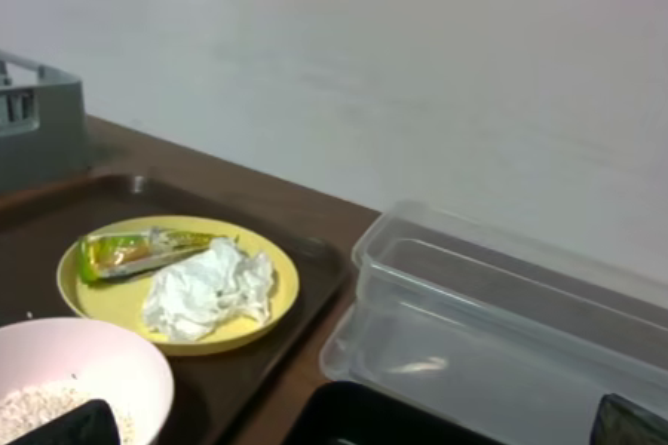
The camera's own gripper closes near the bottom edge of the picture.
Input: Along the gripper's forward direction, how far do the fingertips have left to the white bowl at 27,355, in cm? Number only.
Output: 14.5
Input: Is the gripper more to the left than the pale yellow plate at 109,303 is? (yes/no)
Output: no
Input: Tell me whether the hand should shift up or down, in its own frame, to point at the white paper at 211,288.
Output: down
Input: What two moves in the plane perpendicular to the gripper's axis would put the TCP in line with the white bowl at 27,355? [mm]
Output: 175 to the left, 83 down
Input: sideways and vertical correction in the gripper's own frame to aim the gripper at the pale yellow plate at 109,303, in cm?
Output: 17.8 to the left, 10.4 down
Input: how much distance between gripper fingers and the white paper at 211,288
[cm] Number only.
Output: 29.5
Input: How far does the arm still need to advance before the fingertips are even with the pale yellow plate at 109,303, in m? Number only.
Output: 0.241
